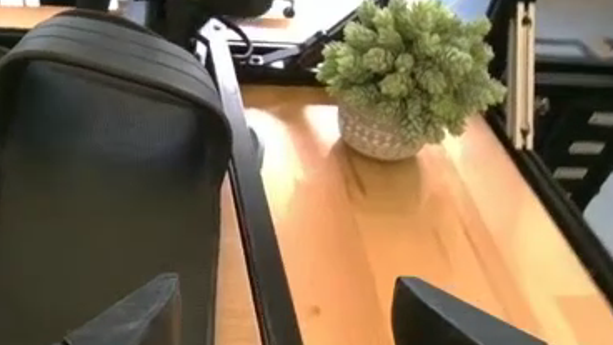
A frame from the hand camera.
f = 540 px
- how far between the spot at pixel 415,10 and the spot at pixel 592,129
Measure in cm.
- approx. 36 cm
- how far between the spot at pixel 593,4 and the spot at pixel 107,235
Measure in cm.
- approx. 364 cm
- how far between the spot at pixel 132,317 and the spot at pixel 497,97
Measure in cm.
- approx. 46 cm
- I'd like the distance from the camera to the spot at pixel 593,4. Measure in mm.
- approx. 3280 mm
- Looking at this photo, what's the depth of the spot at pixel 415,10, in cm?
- approx. 48 cm
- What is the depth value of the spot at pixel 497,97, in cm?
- approx. 49 cm
